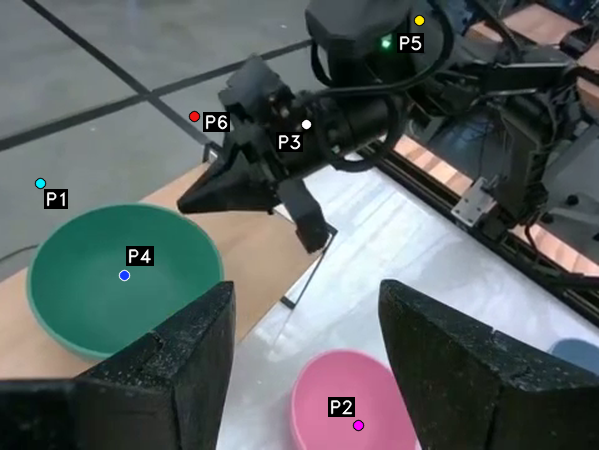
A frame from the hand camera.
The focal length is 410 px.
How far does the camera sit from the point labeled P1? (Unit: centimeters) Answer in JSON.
{"answer_cm": 163.8}
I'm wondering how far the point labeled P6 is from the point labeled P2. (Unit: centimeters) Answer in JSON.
{"answer_cm": 209.6}
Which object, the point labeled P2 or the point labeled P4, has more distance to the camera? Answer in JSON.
{"answer": "point labeled P2"}
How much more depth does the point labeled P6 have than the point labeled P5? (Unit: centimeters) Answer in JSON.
{"answer_cm": 199.9}
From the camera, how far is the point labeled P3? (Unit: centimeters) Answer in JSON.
{"answer_cm": 30.7}
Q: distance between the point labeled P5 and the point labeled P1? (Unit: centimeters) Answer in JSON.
{"answer_cm": 180.2}
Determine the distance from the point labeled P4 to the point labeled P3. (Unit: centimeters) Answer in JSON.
{"answer_cm": 20.4}
